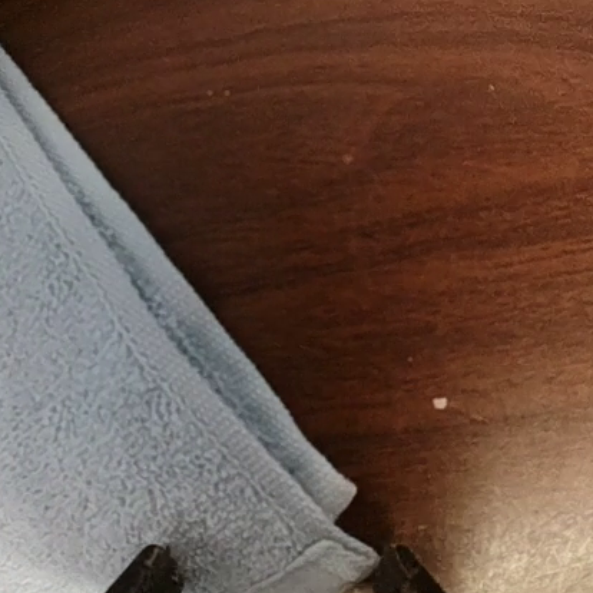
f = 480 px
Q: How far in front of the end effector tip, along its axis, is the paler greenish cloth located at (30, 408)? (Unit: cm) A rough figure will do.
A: ~2 centimetres.
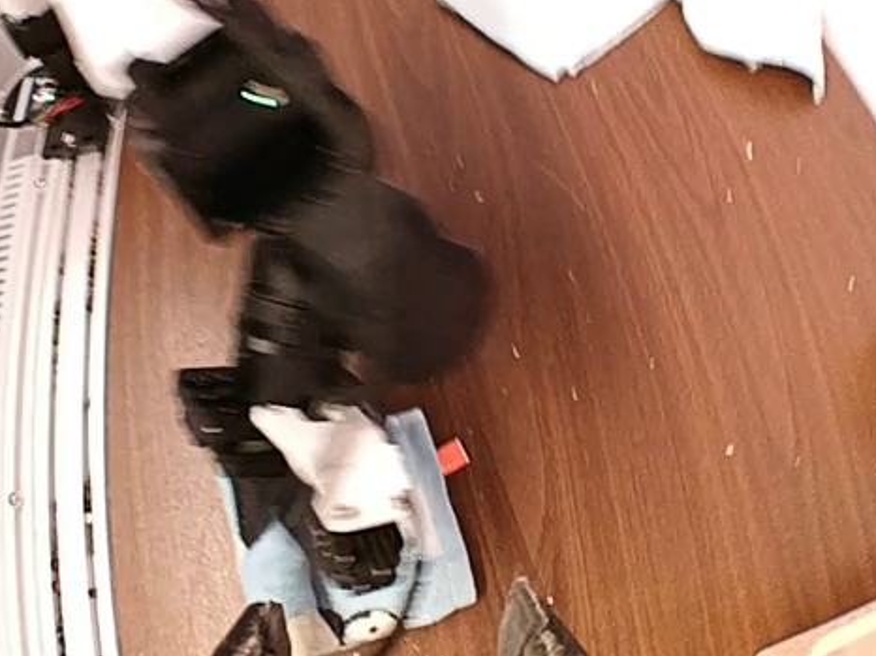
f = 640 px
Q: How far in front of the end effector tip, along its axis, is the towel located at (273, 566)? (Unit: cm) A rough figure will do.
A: ~19 centimetres.
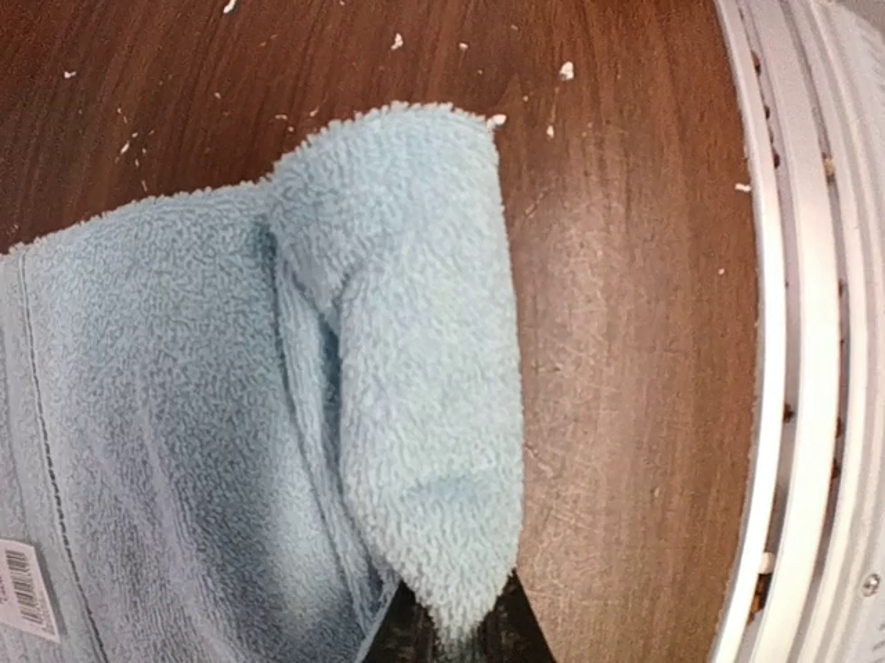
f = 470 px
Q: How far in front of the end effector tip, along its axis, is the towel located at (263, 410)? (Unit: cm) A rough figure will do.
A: ~2 centimetres.
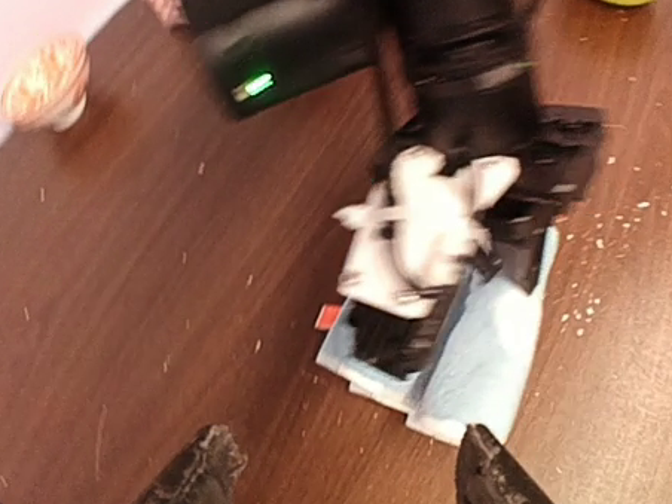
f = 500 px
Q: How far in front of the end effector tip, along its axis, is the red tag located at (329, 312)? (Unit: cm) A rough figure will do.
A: ~19 centimetres.
